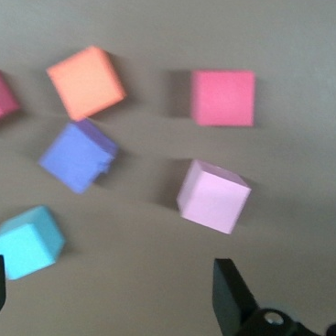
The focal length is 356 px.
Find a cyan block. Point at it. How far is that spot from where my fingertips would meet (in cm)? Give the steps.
Where the fingertips would meet: pixel (109, 276), depth ≈ 16.4 cm
Cyan block: pixel (27, 241), depth ≈ 42.9 cm
Forward = object depth − fingertip depth = 42.9 − 16.4 = 26.5 cm
Right of the fingertips ≈ -11.7 cm
Down from the fingertips ≈ 5.8 cm
Distance = √(forward² + right² + down²) = √(26.5² + (-11.7)² + 5.8²) = 29.5 cm
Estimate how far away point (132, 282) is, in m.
0.503
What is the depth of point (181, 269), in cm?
49.7
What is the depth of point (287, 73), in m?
0.437
